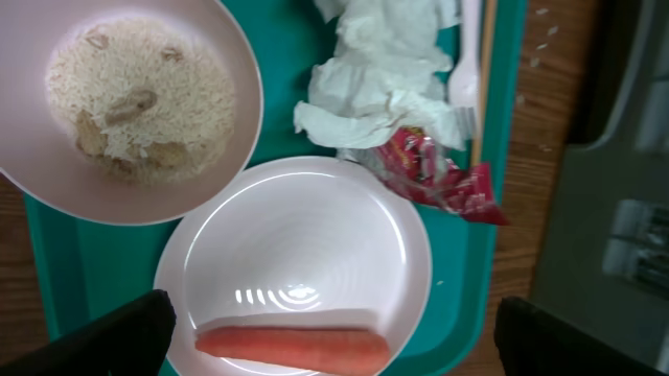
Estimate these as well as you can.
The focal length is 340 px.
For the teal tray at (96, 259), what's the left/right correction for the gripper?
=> 0.145 metres to the left.
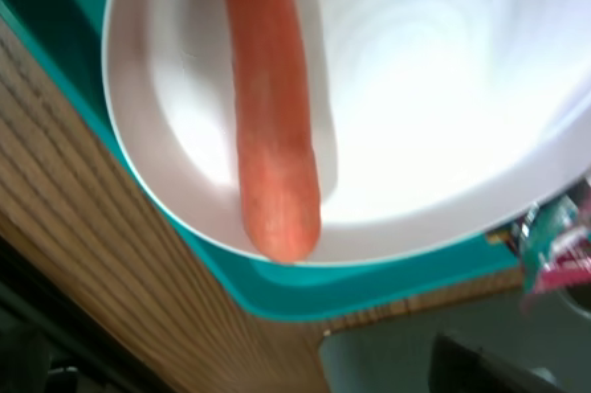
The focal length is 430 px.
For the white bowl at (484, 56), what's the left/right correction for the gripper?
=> 0.086 metres to the right.
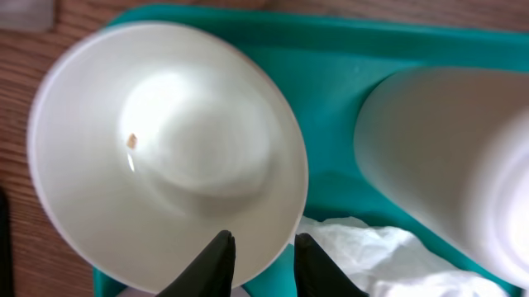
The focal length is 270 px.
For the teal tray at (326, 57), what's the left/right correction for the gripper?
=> 0.033 metres to the right.
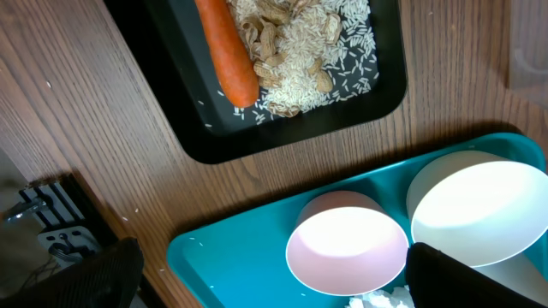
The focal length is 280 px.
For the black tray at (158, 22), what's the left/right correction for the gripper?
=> 0.095 metres to the left.
